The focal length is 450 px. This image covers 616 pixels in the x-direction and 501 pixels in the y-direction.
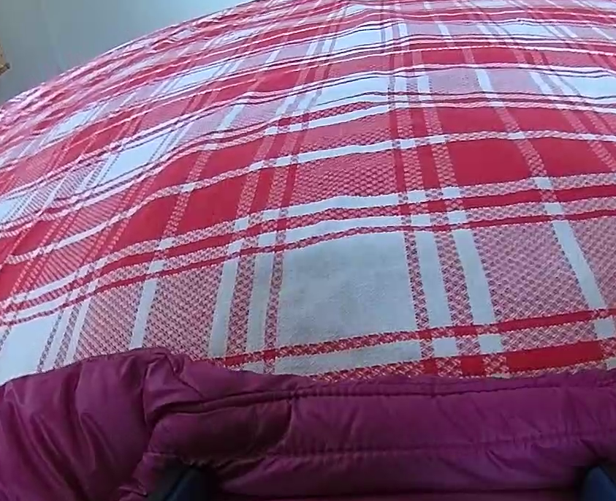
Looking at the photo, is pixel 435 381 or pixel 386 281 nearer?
pixel 435 381

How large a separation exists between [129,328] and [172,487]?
79 millimetres

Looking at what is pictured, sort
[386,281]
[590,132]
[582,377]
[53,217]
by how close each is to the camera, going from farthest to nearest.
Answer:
[53,217]
[590,132]
[386,281]
[582,377]

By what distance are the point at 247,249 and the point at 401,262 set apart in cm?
6.0

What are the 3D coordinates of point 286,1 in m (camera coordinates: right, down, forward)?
(-0.058, -0.445, 0.712)

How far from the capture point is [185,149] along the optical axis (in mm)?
264

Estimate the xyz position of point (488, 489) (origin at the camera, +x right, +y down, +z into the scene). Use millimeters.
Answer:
(41, 55, 86)

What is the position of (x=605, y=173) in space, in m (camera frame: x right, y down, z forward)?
(0.121, -0.038, 0.156)

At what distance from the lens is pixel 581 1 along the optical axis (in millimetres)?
450

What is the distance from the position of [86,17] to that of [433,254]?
220.9cm

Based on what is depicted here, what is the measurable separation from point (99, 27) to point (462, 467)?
223.9 centimetres

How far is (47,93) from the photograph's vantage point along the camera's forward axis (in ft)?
2.550

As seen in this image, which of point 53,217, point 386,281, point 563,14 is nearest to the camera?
point 386,281

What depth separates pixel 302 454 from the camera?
0.098 metres

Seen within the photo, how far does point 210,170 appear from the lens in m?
0.230

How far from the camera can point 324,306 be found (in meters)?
0.139

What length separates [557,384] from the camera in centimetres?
9.4

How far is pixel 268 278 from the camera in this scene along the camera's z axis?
0.511 ft

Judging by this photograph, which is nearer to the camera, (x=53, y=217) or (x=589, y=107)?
(x=589, y=107)

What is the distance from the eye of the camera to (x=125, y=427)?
0.111m

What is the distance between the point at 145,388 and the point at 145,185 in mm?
156

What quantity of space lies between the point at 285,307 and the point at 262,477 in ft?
0.189
